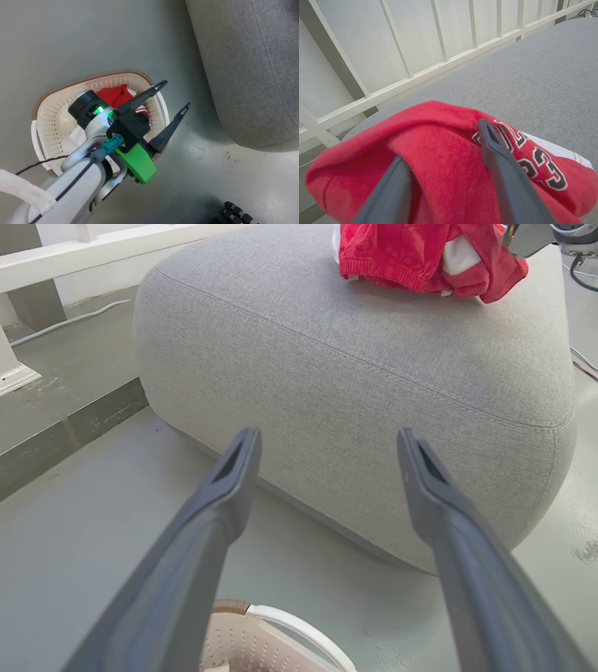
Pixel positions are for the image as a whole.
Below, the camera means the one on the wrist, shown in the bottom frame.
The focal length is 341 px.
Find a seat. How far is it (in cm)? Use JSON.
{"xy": [359, 389], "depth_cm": 32.0}
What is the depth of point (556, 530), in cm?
61.1
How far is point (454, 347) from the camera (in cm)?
32.3
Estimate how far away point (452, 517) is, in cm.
7.4
